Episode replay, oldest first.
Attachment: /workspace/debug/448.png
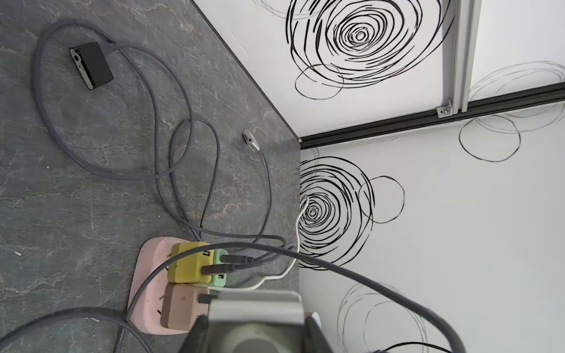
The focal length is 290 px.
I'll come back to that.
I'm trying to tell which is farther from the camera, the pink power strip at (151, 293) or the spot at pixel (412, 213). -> the spot at pixel (412, 213)
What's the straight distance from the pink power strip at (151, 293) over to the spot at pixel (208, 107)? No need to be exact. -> 29 cm
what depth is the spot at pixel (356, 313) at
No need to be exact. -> 73 cm
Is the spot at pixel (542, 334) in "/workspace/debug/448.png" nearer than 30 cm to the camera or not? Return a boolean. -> false
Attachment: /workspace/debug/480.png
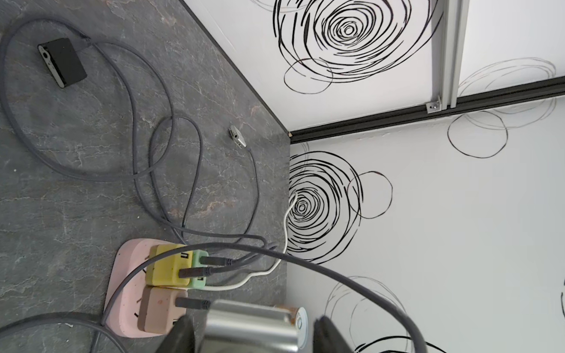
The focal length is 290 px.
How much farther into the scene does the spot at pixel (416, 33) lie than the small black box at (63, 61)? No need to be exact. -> 32 cm
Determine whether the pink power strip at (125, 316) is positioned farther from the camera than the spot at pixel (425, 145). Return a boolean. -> false
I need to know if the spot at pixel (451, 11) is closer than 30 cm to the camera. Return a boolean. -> false
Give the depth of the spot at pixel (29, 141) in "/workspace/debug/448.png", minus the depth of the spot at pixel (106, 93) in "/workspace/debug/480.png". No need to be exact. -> -9 cm
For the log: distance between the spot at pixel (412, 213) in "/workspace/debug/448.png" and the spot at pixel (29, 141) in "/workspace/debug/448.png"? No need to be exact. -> 76 cm
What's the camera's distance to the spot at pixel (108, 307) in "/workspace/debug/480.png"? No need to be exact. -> 29 cm
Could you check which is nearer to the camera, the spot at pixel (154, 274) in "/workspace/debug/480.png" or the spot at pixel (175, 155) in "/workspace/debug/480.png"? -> the spot at pixel (154, 274) in "/workspace/debug/480.png"
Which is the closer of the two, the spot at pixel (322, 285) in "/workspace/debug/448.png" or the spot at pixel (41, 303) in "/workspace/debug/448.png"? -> the spot at pixel (41, 303) in "/workspace/debug/448.png"
